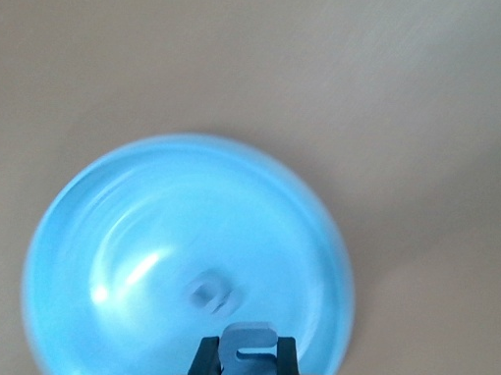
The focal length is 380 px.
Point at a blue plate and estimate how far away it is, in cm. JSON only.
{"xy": [184, 237], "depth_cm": 24.3}
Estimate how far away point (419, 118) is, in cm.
23.2
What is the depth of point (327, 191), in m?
0.24
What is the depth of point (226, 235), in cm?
24.0
